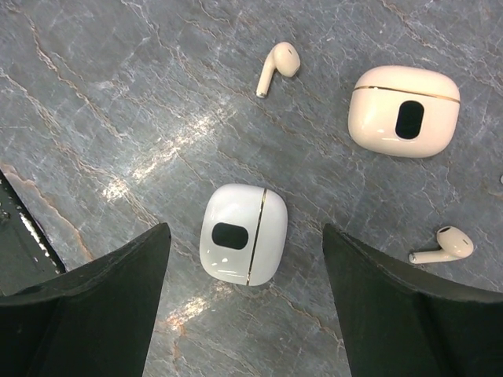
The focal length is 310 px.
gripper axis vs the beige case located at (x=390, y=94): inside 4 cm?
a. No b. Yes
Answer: a.
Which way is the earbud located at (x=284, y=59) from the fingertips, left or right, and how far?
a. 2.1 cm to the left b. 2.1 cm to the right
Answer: b.
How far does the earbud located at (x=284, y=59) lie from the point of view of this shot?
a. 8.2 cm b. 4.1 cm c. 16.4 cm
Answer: c.
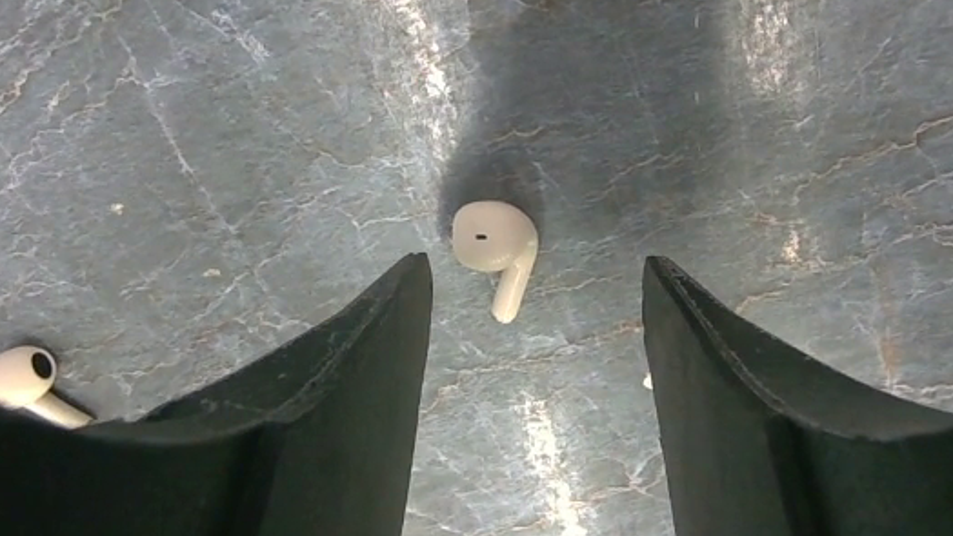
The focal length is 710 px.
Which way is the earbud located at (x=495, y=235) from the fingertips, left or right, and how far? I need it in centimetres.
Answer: 0.8 cm to the left.
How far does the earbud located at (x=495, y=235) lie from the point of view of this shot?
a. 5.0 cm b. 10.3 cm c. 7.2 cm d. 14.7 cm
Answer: d.
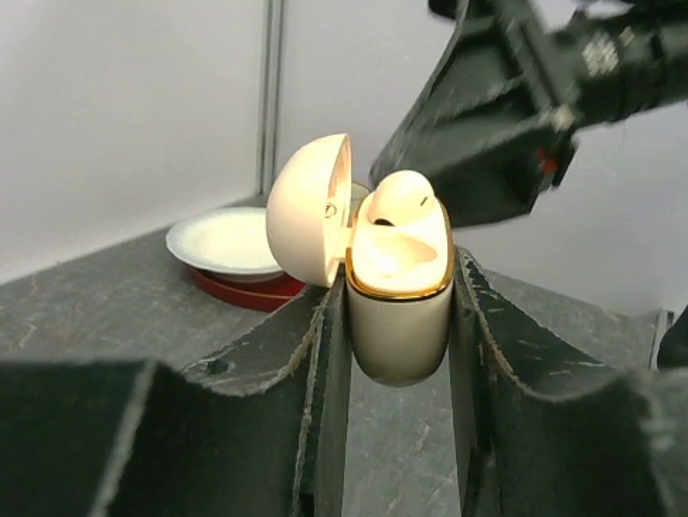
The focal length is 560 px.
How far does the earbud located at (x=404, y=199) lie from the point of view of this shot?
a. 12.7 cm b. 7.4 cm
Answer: a.
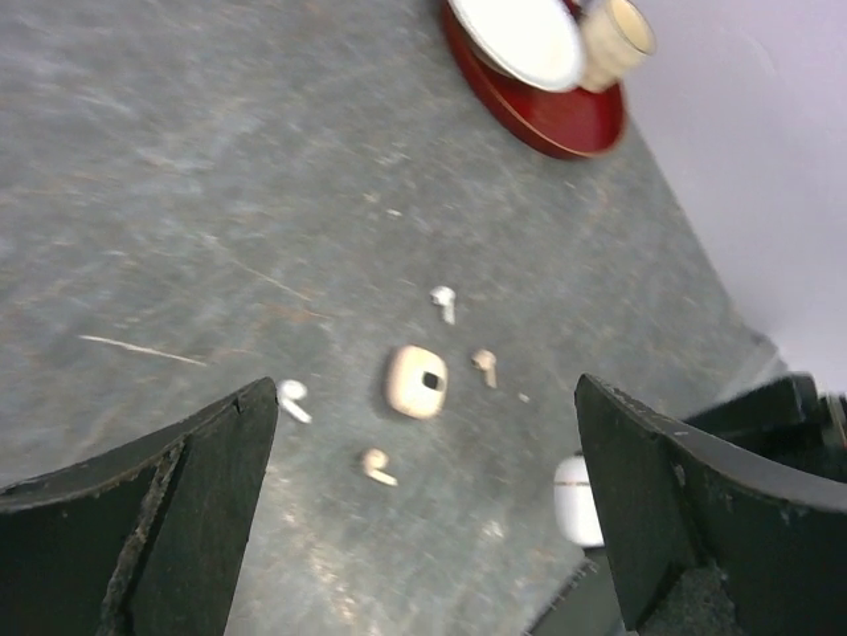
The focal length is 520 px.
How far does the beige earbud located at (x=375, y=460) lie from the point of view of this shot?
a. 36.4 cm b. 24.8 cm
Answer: a.
